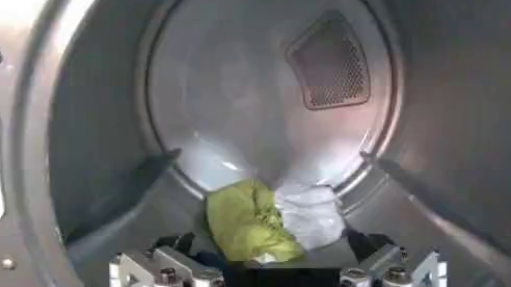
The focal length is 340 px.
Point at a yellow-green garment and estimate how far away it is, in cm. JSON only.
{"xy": [251, 236], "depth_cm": 7.0}
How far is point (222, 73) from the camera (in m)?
0.08
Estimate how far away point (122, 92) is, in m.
0.07
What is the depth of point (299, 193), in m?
0.08
